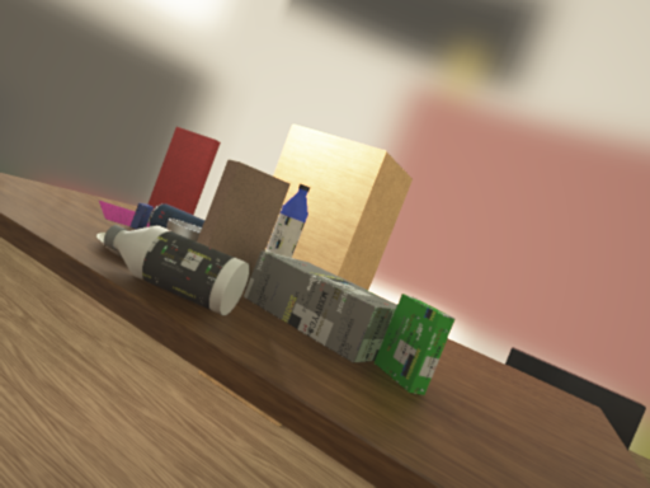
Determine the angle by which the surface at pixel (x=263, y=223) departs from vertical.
0°

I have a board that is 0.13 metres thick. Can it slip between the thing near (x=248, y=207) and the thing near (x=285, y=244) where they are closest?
Yes

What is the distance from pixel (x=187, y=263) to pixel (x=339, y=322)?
0.20 metres

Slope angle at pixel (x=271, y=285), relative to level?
90°

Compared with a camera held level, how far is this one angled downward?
3°

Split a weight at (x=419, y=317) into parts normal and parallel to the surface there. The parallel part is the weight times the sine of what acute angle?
90°

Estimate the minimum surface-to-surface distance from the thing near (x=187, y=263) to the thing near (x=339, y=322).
0.07 metres

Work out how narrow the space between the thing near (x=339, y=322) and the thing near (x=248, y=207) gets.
0.05 metres

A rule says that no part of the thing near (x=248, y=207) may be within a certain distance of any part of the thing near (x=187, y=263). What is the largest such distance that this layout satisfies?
0.10 metres

